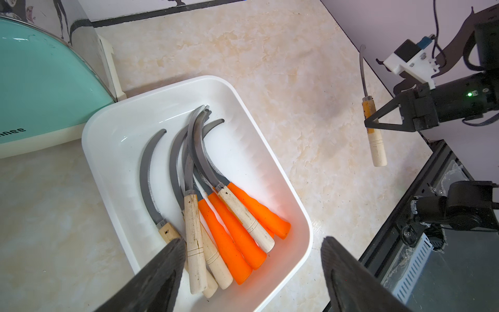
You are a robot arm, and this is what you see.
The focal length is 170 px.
[INFO] gripper line to the orange-handled sickle at (240,269), vertical (wrist cam) (cm): 20.7 down
[INFO] range to the white tray at (118,131) from gripper tips (cm): 30.6
[INFO] fingertips to the orange-handled sickle at (240,269) along approach axis (cm): 11.1
